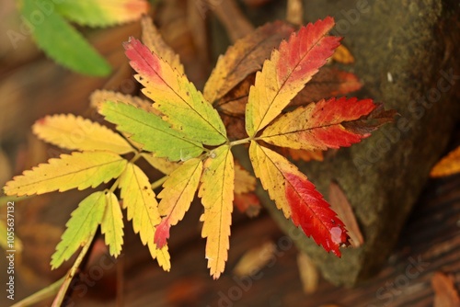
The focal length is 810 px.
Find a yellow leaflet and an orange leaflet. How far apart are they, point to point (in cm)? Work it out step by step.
Yellow leaflet: at (217, 207), depth ≈ 24.8 cm
Orange leaflet: at (298, 198), depth ≈ 24.7 cm
Gap in the image plane ≈ 2.5 cm
Depth gap = 24.8 − 24.7 = 0.1 cm
Total distance = √(gap in the image plane² + depth gap²) = √(2.5² + 0.1²) = 2.5 cm
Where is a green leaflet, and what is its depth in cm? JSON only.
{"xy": [151, 131], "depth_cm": 25.2}
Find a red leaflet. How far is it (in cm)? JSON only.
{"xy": [319, 125], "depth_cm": 24.6}
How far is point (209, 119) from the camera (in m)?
0.252
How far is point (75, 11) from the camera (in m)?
0.333
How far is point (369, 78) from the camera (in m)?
0.298
